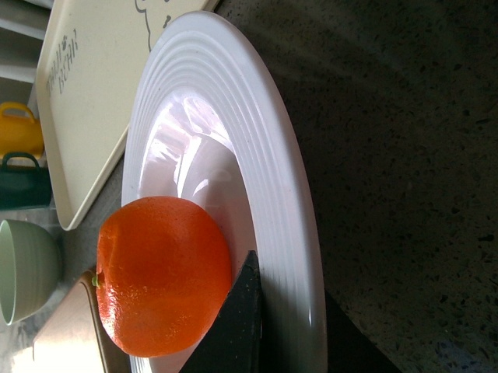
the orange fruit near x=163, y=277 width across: 5.8cm
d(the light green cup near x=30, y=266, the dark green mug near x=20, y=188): 12.0cm
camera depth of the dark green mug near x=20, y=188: 43.9cm
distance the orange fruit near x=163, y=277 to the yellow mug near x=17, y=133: 47.7cm
